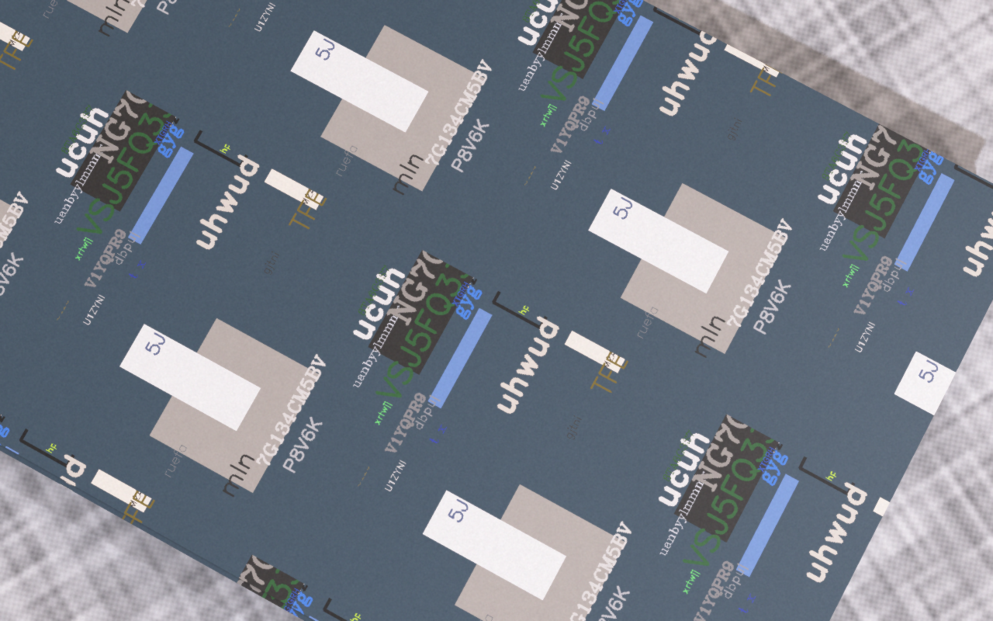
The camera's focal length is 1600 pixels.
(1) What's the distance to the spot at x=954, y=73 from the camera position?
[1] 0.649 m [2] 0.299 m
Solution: 2
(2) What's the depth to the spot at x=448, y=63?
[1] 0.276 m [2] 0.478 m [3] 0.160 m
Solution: 1
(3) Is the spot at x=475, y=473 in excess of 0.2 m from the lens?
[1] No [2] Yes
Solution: 2
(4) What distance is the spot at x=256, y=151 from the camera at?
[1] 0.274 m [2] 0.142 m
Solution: 1
